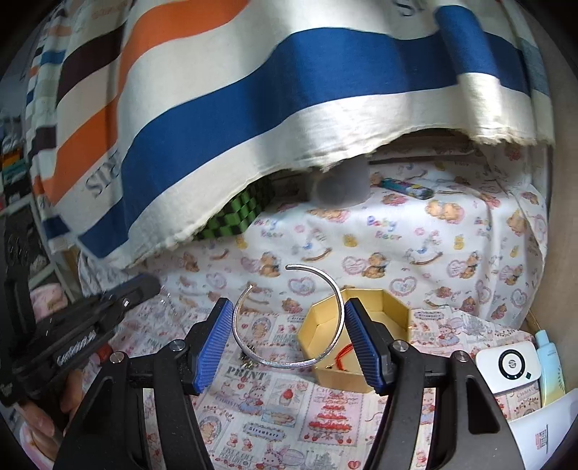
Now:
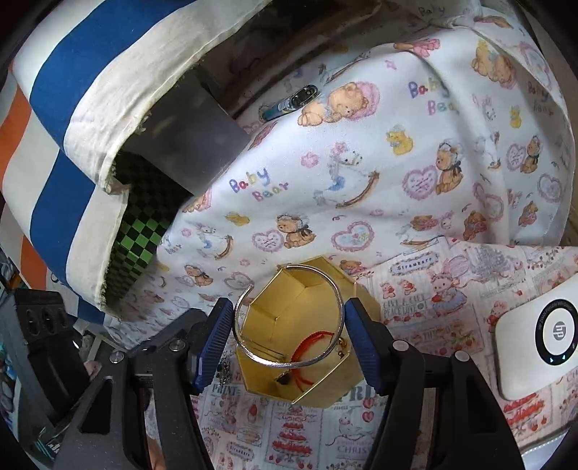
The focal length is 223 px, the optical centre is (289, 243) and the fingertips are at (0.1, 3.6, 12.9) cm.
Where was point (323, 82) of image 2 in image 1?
[436, 190]
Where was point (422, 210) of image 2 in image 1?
[448, 284]
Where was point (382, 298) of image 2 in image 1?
[410, 328]
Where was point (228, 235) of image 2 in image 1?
[330, 247]
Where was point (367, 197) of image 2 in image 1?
[429, 264]
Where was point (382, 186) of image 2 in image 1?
[439, 261]
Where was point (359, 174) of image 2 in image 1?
[434, 250]
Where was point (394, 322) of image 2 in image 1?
[417, 343]
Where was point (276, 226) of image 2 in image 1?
[368, 257]
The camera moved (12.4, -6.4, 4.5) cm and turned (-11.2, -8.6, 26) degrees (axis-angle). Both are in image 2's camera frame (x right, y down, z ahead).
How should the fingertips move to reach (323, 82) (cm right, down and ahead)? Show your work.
In image 1: (436, 190)
Lens distortion: too large to triangulate
Depth by eye ≈ 11.5 cm
Right of the camera ≈ 2.2 cm
Down from the camera ≈ -10.4 cm
Offset = (right, down, depth) - fingertips = (2.2, -10.4, 11.5) - (0.1, 3.6, 12.9) = (2.1, -14.0, -1.4) cm
Between the fingers? no
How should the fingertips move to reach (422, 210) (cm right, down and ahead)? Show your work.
In image 1: (448, 284)
Lens distortion: too large to triangulate
Depth by eye ≈ 14.4 cm
Right of the camera ≈ 10.0 cm
Down from the camera ≈ -2.4 cm
Offset = (right, down, depth) - fingertips = (10.0, -2.4, 14.4) - (0.1, 3.6, 12.9) = (9.9, -6.0, 1.5) cm
Between the fingers? no
